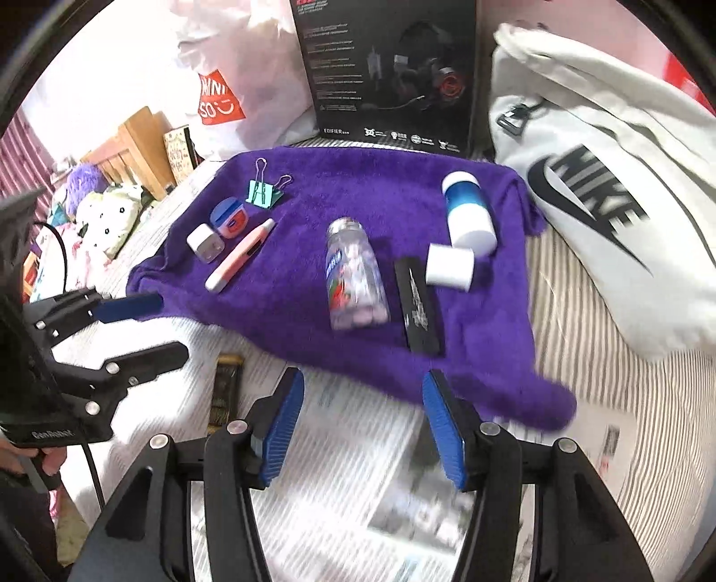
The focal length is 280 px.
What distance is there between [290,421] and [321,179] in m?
0.264

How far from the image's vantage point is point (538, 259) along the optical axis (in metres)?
0.210

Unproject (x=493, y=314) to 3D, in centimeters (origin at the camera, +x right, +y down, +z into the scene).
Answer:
(8.6, 0.7, 16.9)

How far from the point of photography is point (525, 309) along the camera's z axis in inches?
5.91

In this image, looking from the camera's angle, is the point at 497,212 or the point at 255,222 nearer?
the point at 497,212

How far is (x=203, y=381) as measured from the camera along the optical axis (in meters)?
0.189

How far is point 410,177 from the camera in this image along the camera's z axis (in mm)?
254

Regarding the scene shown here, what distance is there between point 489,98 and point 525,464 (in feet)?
1.095

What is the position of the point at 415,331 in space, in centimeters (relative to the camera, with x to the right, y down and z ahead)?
(3.3, 1.7, 17.4)

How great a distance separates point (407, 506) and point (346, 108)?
16.10 inches

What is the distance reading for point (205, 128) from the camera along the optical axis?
0.290 metres

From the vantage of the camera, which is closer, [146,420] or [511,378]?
[511,378]

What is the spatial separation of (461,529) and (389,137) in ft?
1.314

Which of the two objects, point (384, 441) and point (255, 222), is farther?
point (255, 222)

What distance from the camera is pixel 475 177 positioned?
8.91 inches

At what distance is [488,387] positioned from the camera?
0.434ft

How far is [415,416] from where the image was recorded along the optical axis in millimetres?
161

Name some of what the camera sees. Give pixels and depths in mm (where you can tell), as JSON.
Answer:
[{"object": "green binder clip", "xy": [264, 193], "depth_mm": 264}, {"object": "purple towel", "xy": [291, 305], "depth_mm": 207}, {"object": "clear candy bottle", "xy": [356, 278]}, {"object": "blue-and-white bottle", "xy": [468, 208], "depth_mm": 192}, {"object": "blue-lidded tin", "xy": [229, 216], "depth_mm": 237}, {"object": "black flat stick", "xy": [417, 305], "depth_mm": 183}]
